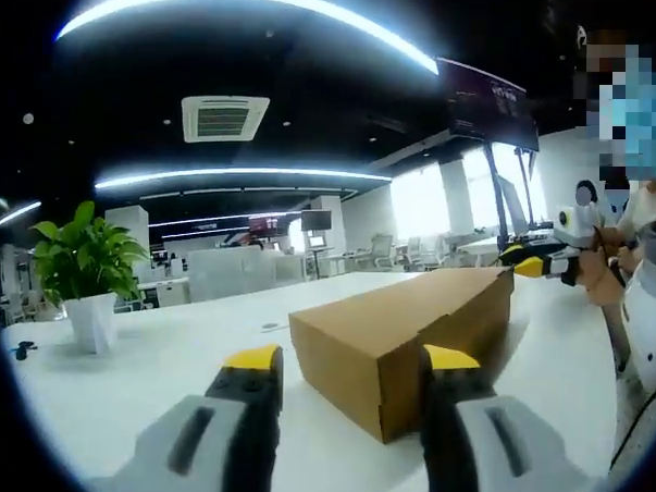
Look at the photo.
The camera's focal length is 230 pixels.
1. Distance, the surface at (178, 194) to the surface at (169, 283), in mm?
2820 millimetres
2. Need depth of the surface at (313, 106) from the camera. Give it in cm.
258.6 centimetres
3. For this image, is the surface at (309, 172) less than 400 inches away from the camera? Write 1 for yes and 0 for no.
1
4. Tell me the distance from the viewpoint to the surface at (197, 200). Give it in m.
4.958 metres
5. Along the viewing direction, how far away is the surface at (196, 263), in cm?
108.2 centimetres
